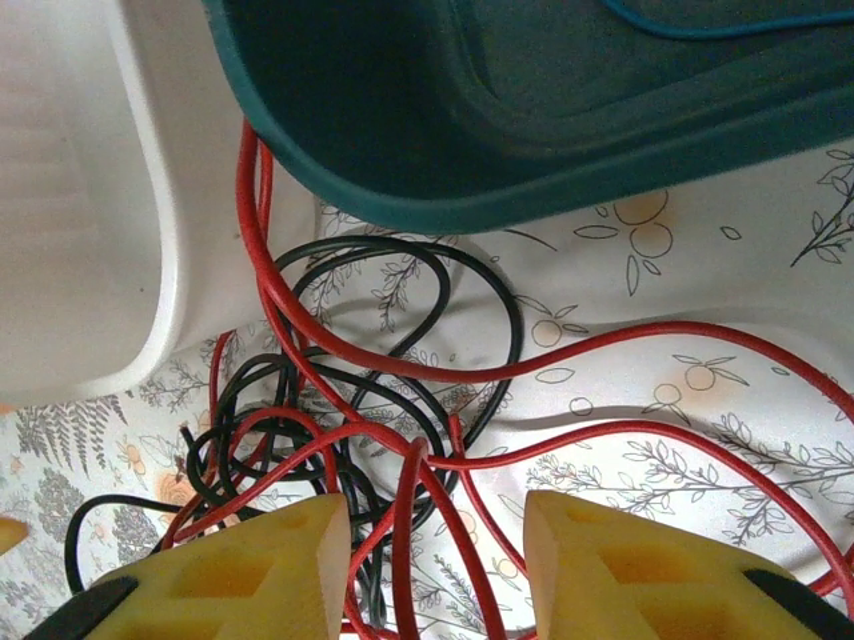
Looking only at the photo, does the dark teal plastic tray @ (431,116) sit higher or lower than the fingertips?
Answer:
higher
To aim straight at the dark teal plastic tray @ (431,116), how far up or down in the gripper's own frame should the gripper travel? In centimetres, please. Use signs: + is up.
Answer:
6
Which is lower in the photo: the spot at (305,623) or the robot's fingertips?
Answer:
the spot at (305,623)
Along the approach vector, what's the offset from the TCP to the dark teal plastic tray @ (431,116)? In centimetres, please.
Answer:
7
